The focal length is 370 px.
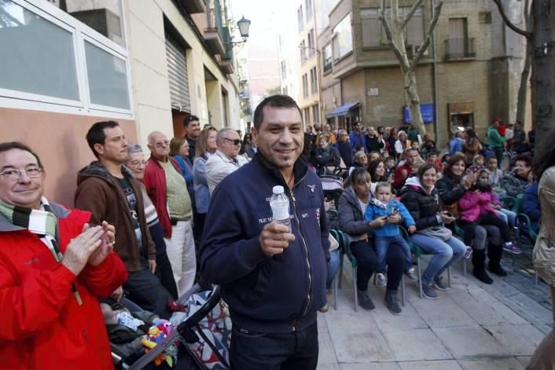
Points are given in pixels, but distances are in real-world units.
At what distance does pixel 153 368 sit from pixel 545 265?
8.28 ft

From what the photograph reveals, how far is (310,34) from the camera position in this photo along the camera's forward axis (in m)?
34.7

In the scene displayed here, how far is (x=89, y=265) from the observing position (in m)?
1.80

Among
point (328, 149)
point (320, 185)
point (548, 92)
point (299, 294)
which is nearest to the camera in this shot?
point (299, 294)

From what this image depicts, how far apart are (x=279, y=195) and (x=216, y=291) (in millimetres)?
1042

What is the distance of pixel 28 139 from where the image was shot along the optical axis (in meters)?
2.37

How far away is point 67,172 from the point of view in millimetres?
2947

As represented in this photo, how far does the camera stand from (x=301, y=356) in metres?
1.97

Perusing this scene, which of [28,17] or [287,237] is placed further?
[28,17]

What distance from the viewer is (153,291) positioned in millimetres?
2708

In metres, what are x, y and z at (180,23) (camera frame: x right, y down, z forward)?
(-2.02, -3.35, 7.61)

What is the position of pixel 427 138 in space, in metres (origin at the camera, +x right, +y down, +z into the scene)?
(4.61, -1.44, 11.65)

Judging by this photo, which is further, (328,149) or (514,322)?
(328,149)

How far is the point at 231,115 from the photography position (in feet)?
62.2

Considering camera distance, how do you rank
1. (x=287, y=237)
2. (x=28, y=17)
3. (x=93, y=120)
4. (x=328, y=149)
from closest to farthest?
1. (x=287, y=237)
2. (x=28, y=17)
3. (x=93, y=120)
4. (x=328, y=149)

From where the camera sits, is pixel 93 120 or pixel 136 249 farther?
pixel 93 120

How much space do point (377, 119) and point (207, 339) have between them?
2157cm

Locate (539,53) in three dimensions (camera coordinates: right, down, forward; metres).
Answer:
(3.68, -1.85, 5.34)

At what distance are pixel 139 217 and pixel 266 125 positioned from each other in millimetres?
1594

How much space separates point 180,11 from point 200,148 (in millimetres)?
4421

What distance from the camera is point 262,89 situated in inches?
2868

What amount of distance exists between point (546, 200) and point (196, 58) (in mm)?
8454

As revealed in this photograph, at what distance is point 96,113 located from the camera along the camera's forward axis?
3.50 meters
